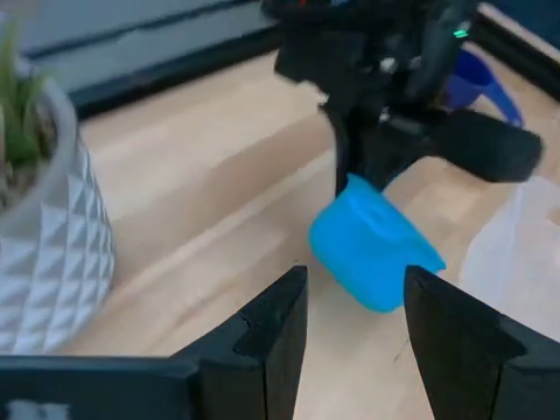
The point at [455, 357] sits 7.0 centimeters from the camera.
The camera depth at the point at [100, 231] is 21.8 centimeters.
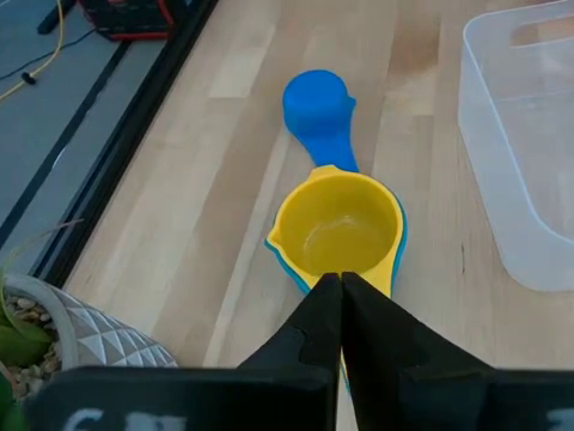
The point at [214, 147] sits 38.1 centimeters from the camera.
The camera depth at the point at [450, 18] is 41.6 centimeters.
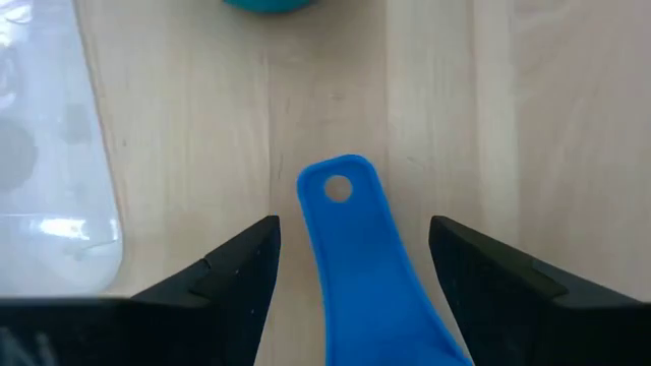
The point at [313, 66] sits 12.8 centimeters from the camera.
The camera depth at the point at [408, 221] is 11.9 centimeters.
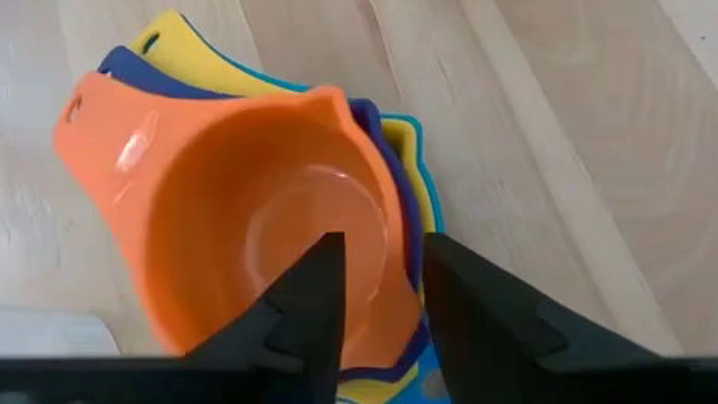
The point at [633, 241] sits 15.7 centimeters from the camera.
The camera depth at the point at [14, 332] is 16.3 centimeters.
